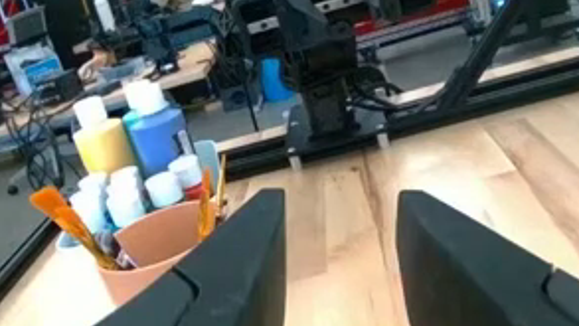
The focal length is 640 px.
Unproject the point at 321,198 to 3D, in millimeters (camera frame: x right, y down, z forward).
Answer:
(33, 35, 667)

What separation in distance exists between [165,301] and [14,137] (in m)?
2.256

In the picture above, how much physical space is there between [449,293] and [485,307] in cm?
1.1

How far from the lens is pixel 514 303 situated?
6.8cm

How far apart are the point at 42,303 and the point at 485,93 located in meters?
0.547

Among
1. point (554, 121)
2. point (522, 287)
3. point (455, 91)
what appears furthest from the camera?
point (455, 91)

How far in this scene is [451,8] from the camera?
4394mm

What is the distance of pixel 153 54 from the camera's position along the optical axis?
2.192 metres

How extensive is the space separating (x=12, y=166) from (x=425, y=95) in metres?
4.417

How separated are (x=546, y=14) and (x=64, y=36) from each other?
10.929 ft

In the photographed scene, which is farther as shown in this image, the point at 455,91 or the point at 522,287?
the point at 455,91

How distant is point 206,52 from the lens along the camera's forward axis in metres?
2.241

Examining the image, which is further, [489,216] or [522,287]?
[489,216]

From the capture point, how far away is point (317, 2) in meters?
0.608

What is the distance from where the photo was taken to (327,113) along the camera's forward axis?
767 mm

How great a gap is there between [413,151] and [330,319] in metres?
0.301

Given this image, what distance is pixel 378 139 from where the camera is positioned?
753 millimetres

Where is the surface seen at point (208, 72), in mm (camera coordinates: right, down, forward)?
(-266, -302, 2089)

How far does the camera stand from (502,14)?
71.9 cm

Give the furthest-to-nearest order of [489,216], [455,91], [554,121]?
[455,91] > [554,121] > [489,216]

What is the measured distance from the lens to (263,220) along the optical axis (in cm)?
9.3

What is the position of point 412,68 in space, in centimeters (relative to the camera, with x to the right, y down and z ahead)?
(80.6, -63.0, 417.7)
